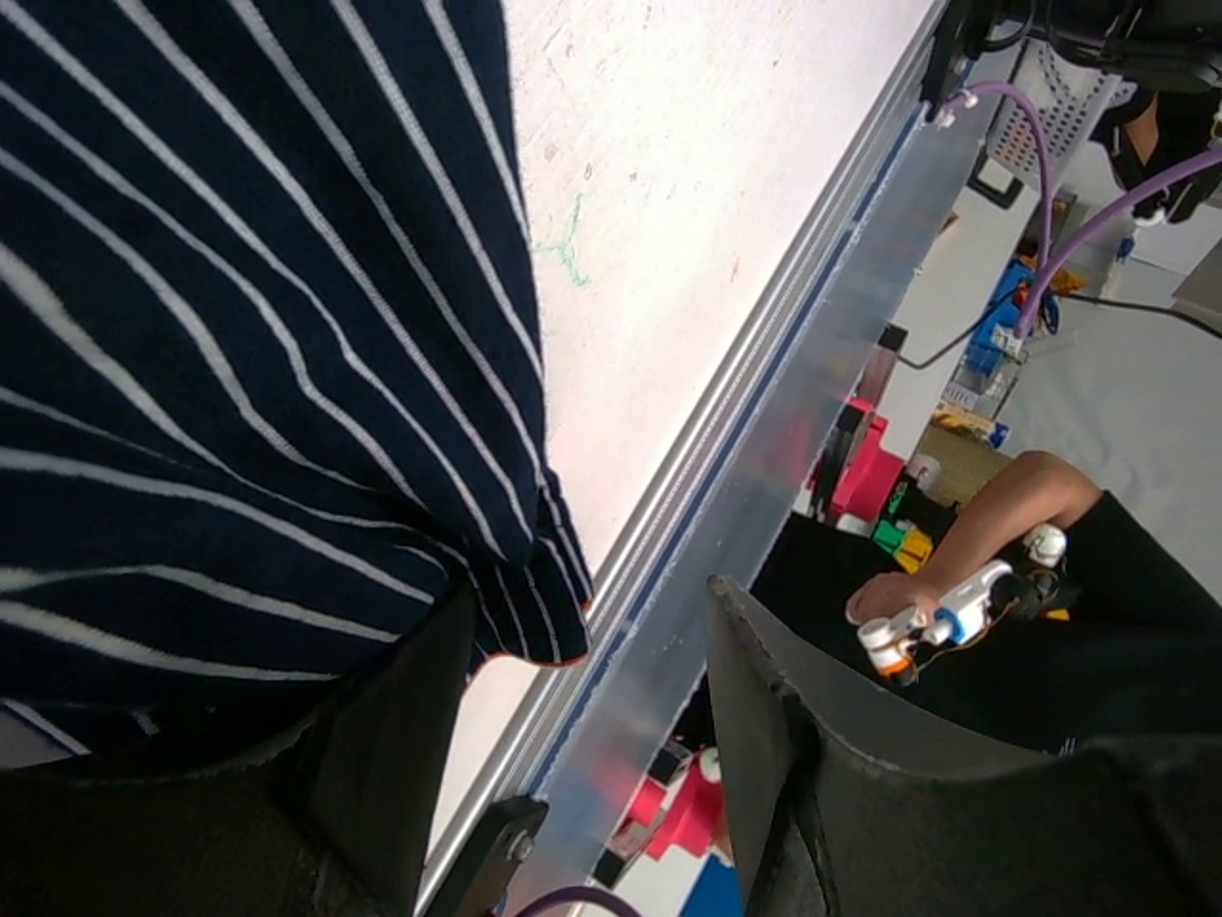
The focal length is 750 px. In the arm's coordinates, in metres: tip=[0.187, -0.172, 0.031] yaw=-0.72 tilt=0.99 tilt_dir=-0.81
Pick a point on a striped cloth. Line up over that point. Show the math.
Striped cloth: at (273, 371)
Spot straight below the gripper: (456, 511)
Error right in the picture ~ -0.031 m
Error up in the picture ~ 0.078 m
Picture right, in the arm's axes = (cos(yaw), sin(yaw)) = (cos(-0.72), sin(-0.72)) = (0.752, -0.659)
Picture up, in the arm's axes = (-sin(yaw), cos(yaw)) = (0.659, 0.752)
Move = error right * picture right + error up * picture up = -0.031 * (0.752, -0.659) + 0.078 * (0.659, 0.752) = (0.028, 0.079) m
New position = tip + move = (0.187, -0.172) + (0.028, 0.079) = (0.215, -0.093) m
Distance to move = sqrt(0.028**2 + 0.079**2) = 0.084 m
Lined up already (within 0.02 m)? 0.084 >= 0.02, so no
